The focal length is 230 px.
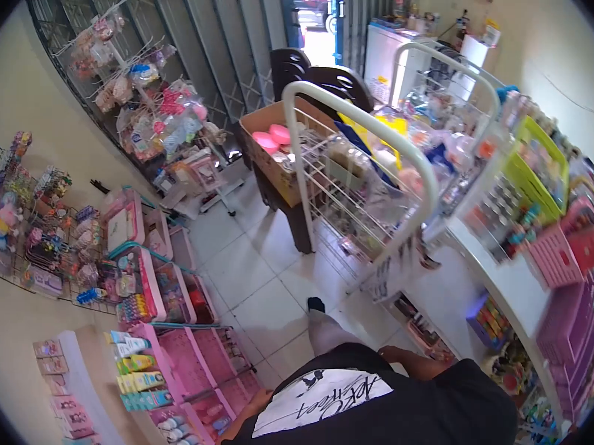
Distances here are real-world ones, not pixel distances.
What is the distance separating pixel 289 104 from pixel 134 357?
817 millimetres

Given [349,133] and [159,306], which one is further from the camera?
[159,306]

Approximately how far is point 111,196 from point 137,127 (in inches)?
18.27

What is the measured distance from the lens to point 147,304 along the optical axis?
77.0cm

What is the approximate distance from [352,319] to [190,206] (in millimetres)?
1383

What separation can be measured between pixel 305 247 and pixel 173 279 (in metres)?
0.797

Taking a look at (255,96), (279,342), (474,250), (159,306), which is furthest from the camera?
(255,96)

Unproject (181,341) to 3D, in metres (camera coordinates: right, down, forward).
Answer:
(-0.491, 0.513, 0.794)

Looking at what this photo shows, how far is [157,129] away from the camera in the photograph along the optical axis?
2.310 feet

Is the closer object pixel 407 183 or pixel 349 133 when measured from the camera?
pixel 407 183

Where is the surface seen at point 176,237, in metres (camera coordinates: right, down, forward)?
(-0.924, 0.116, 1.584)

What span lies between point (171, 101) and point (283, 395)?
1.055m

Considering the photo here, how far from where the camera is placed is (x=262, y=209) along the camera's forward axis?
171.0 centimetres

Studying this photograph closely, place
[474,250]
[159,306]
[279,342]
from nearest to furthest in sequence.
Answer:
[474,250]
[159,306]
[279,342]

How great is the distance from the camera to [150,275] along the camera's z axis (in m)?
0.831

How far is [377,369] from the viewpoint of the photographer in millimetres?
482

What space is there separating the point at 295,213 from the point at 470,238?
2.466 ft

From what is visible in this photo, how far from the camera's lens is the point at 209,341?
1.025 metres

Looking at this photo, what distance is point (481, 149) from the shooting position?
56.7cm

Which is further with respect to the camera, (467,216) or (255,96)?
(255,96)

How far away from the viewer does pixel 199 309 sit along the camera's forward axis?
1.201m

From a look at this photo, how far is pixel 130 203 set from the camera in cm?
96.4

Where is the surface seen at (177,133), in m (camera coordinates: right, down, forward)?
(-0.479, -0.354, 0.779)
